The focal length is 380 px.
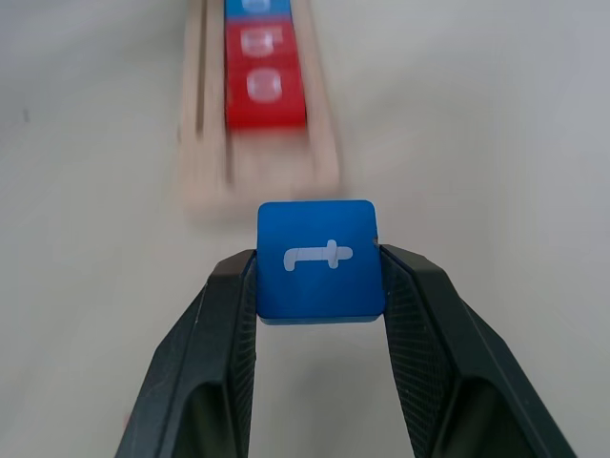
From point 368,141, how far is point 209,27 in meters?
0.098

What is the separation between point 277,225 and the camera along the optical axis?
0.320 feet

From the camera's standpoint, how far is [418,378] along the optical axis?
0.229 ft

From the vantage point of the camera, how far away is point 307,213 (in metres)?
0.099

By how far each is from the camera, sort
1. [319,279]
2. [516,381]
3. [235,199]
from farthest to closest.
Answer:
1. [235,199]
2. [319,279]
3. [516,381]

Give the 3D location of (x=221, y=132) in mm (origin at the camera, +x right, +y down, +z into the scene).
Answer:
(-33, -41, 159)

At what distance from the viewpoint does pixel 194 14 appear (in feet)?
0.612

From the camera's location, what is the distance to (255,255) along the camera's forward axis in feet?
0.313

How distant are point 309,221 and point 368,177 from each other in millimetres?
69

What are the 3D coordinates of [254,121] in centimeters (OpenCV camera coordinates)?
(-1.9, -4.6, 16.0)

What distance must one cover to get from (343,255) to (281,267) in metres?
0.016

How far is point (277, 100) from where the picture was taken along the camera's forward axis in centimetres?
16.0

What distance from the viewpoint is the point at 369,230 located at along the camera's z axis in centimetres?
9.7

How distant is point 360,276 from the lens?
0.092 meters

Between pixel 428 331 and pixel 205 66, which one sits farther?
pixel 205 66

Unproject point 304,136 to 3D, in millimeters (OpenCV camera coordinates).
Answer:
(2, -40, 162)

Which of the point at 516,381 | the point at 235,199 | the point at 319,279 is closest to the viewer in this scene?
the point at 516,381

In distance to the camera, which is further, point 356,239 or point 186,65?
point 186,65

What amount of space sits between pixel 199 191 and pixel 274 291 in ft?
0.245

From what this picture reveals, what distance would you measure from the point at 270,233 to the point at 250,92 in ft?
0.295

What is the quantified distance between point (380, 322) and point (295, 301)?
0.030 m

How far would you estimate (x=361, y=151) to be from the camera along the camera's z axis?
0.538ft

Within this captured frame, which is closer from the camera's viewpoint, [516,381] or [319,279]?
[516,381]
